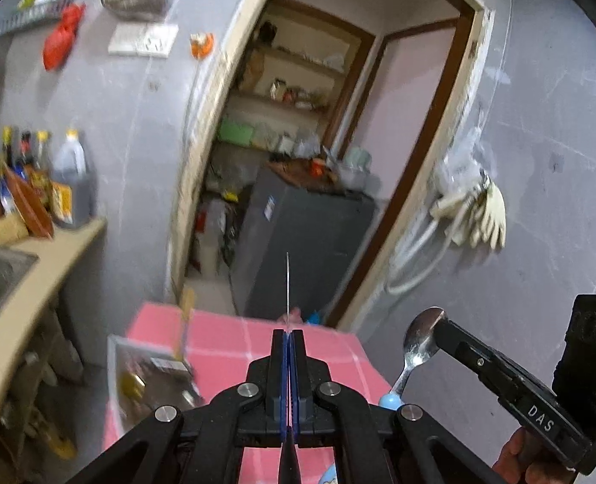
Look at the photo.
Input: The surface at column 193, row 193 — depth (m)?
Output: 0.67 m
Input: From where this photo was taken, how far away is the surface at column 302, row 101 (m)?
Output: 1.78 m
Input: Can you tell how much farther the camera is from the surface at column 402, row 287 than from the surface at column 117, row 182 (m)?
Output: 0.32 m
